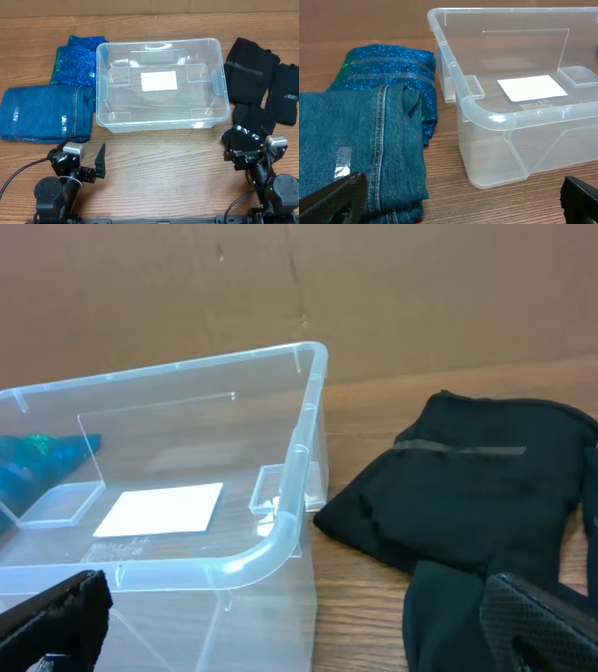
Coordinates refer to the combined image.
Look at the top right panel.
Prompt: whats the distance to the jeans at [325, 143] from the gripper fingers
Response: ~18.5 cm.

